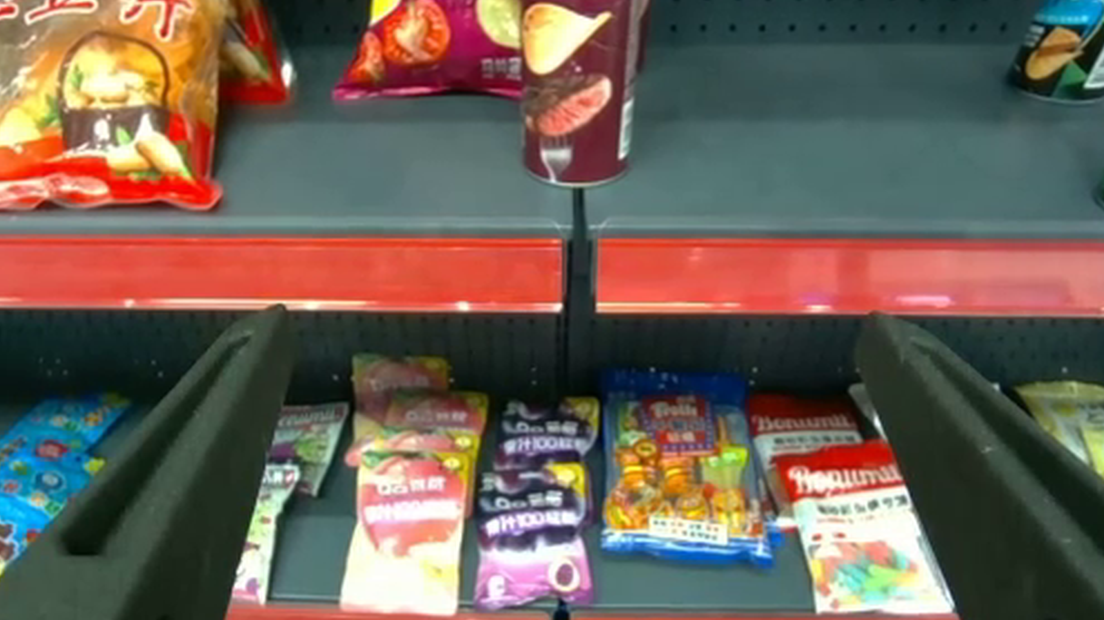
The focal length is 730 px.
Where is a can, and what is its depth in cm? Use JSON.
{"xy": [578, 141], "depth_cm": 42.1}
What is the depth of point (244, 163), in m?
0.465
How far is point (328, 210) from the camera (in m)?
0.413
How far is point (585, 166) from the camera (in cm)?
43.1
